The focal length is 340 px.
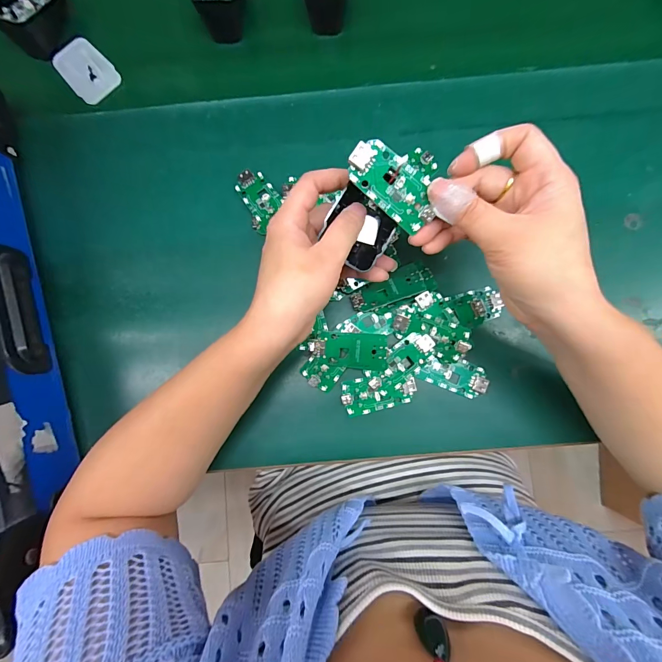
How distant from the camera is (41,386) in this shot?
0.28m

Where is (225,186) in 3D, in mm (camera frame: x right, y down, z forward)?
(-100, -137, 326)

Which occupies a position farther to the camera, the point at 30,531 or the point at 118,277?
the point at 118,277

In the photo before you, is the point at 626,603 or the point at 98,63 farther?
the point at 98,63

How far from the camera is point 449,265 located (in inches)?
12.31

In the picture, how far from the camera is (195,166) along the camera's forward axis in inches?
12.99

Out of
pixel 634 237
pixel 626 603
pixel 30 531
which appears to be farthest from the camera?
pixel 634 237

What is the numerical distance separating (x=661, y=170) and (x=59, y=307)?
56.7 cm

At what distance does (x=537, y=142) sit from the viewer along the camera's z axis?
7.59 inches

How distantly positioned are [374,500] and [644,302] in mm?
305

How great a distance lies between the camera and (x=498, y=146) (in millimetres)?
202

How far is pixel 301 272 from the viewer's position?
21.1cm

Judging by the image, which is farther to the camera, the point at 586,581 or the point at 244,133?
the point at 244,133

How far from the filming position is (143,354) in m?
0.31

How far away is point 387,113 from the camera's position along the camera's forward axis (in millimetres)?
334

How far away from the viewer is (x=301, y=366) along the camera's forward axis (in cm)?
30.5

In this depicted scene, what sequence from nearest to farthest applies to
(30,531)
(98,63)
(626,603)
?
(626,603)
(30,531)
(98,63)

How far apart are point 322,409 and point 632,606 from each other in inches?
8.63

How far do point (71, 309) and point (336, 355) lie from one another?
247 mm

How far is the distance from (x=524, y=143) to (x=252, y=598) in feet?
1.08

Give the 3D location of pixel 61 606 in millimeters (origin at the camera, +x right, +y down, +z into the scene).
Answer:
(-143, 146, 182)

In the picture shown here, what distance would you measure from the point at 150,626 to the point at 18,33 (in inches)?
19.80

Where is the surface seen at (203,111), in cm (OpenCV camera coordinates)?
(-12.4, -21.4, 33.6)
